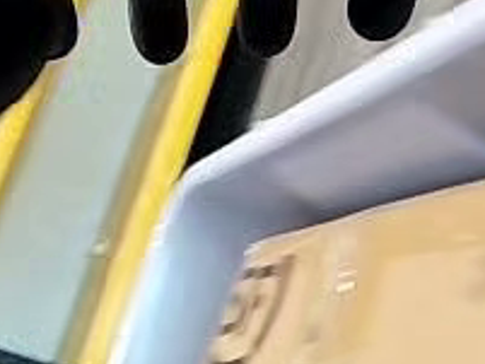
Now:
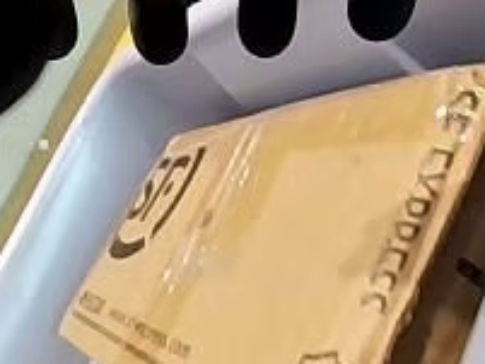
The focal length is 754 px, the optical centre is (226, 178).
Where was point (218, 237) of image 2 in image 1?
[330, 354]
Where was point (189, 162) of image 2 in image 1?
[277, 272]
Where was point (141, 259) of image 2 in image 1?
out of view
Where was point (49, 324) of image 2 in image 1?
out of view
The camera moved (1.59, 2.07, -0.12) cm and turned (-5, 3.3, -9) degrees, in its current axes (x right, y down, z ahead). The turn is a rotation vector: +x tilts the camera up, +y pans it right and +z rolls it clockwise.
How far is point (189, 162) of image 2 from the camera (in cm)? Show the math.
Match in image 1: (277, 272)
Lens distortion: small
With the camera's turn undone = (277, 272) rotated by (5, -3.3, 9) degrees = (223, 209)
Disparity in y = 209 - 162 = 47 px
Pixels from centre = 209 - 178 = 31 px
Depth = (focal length · move down - pixels from centre · move ahead) / disparity = (754 · 2.07 - 31 · (-0.12)) / 47 = (1560.78 - (-3.72)) / 47 = 1564.5 / 47 = 33.3 cm
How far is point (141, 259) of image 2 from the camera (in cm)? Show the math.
Match in image 1: out of view, so can't triangulate
Depth ≈ 32.8 cm
